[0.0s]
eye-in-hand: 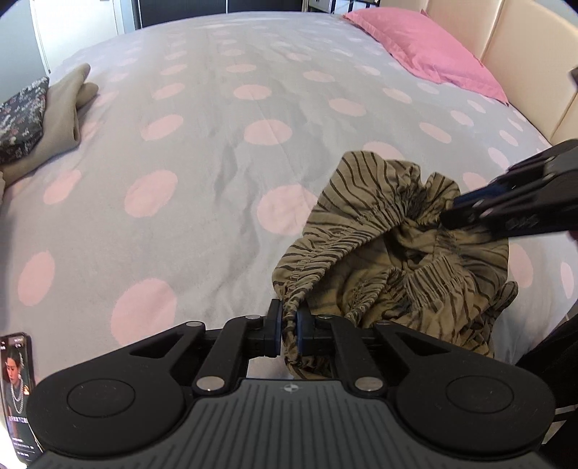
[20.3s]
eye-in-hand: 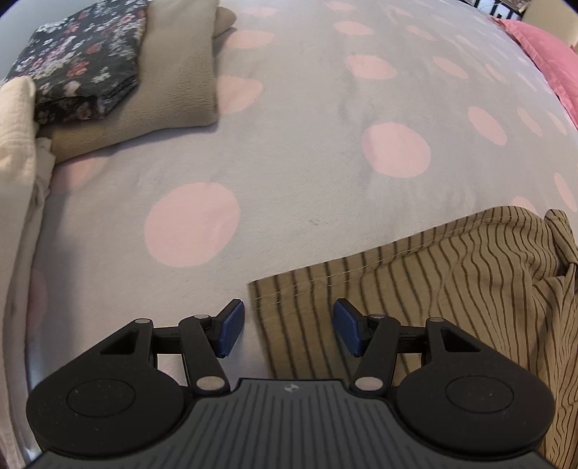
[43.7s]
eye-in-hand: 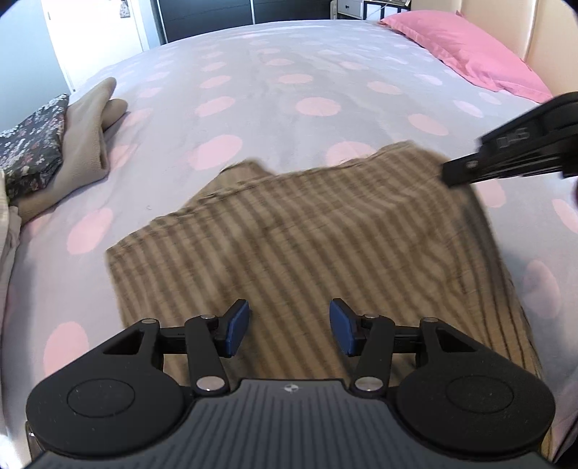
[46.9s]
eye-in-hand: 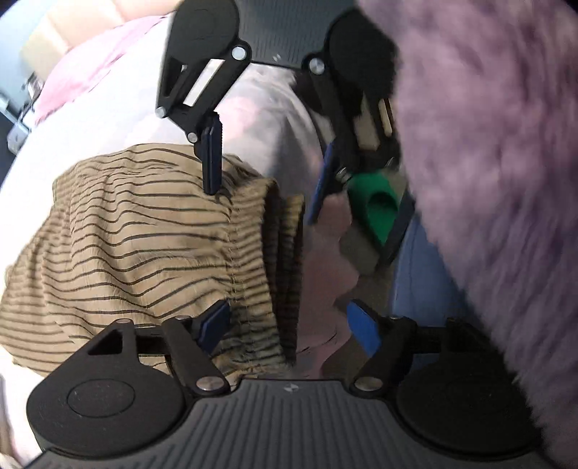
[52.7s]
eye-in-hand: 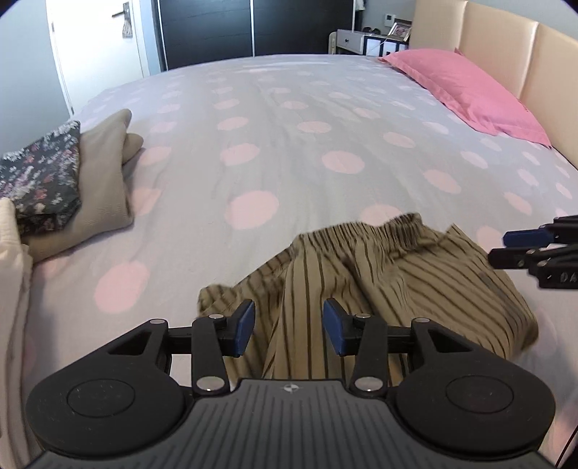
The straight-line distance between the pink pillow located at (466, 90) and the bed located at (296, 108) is 62.7 centimetres.
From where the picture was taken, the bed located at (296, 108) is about 59.4 centimetres away.
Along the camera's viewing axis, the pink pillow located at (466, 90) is 67.8 centimetres out.
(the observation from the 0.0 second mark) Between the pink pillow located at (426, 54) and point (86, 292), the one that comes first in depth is point (86, 292).
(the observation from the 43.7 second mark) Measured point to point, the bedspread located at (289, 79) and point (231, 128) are 21.5 centimetres apart.
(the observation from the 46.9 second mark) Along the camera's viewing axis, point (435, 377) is 5.7 centimetres out.
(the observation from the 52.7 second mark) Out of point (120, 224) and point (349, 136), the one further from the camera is point (349, 136).
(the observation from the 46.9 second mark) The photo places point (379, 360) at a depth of 7.0 centimetres.
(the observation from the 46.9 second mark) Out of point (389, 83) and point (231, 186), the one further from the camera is point (231, 186).
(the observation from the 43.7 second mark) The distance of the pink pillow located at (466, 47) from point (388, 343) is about 98.7 centimetres.
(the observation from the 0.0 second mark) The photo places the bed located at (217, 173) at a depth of 31.9 centimetres.
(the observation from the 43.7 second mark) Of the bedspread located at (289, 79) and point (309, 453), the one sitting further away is the bedspread located at (289, 79).
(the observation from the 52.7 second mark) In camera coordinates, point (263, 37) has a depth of 171.9 centimetres.
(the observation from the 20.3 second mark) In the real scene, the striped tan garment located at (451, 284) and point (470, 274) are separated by 2.1 centimetres, point to point.
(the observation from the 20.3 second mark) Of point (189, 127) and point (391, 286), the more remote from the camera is point (189, 127).
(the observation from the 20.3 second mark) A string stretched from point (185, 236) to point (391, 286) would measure 14.5 centimetres.
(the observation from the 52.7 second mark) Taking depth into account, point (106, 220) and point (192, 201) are 12.3 centimetres apart.
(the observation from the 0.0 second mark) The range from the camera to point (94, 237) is 25.2 centimetres.
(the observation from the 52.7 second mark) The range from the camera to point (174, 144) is 47.4 centimetres.
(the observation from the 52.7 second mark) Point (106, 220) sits 28.7 centimetres from the camera.
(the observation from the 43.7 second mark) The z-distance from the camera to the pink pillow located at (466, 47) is 56.8 centimetres.
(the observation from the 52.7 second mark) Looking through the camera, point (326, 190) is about 37.3 centimetres away.
